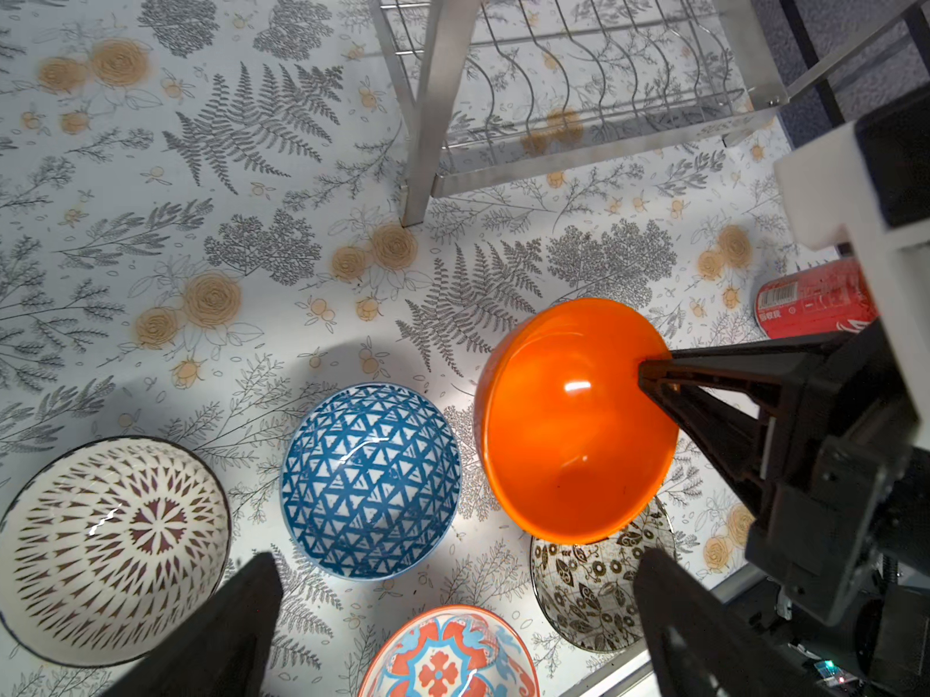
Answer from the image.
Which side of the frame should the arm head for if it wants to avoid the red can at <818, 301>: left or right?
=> left
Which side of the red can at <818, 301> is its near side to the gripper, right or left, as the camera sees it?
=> left
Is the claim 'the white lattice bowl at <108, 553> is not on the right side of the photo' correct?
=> yes
